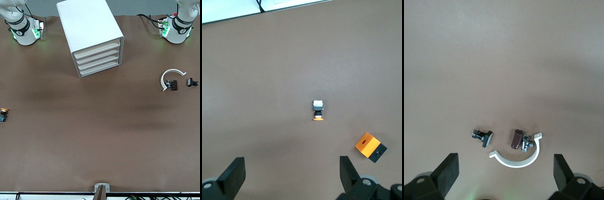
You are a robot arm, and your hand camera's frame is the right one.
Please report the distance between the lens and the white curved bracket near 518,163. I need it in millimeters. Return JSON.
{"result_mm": 575}
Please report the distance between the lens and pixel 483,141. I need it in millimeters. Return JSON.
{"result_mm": 541}
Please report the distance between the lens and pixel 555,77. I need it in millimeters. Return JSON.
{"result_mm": 472}
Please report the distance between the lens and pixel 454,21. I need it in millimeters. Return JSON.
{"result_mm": 459}
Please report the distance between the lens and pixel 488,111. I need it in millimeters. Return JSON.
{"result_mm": 536}
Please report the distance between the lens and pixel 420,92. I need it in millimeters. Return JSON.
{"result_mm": 544}
